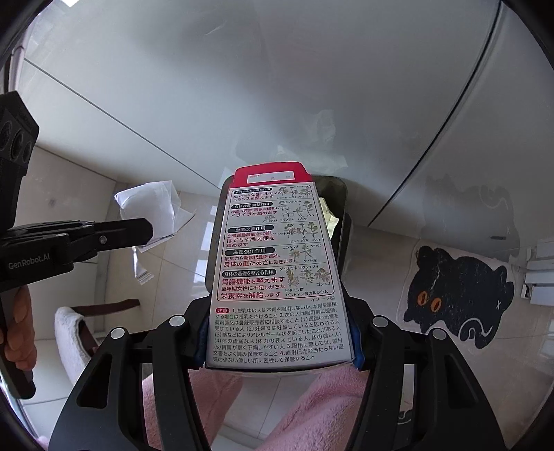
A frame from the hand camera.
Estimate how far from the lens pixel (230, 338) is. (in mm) 74 millimetres
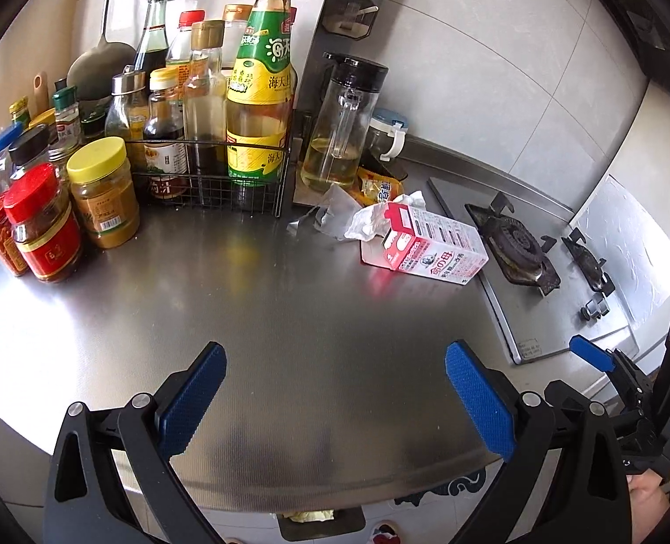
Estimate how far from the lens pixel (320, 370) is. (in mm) 221 millimetres
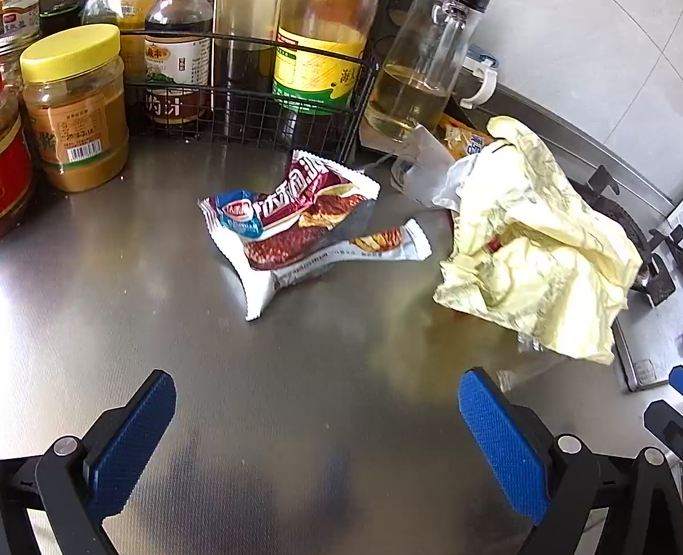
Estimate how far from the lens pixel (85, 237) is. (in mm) 179 millimetres
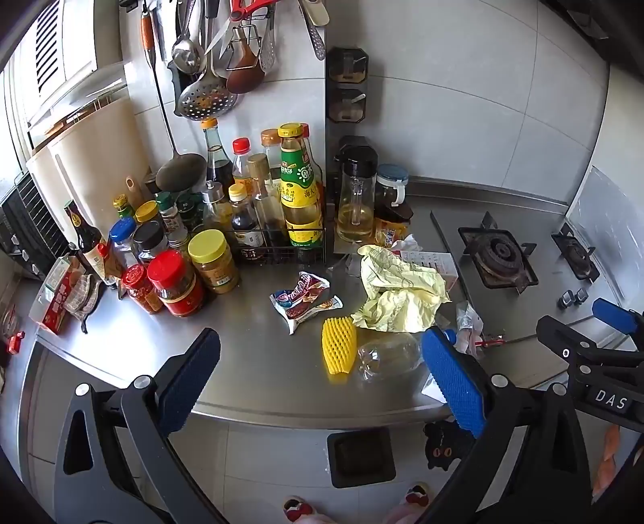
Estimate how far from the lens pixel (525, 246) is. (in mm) 475 millimetres
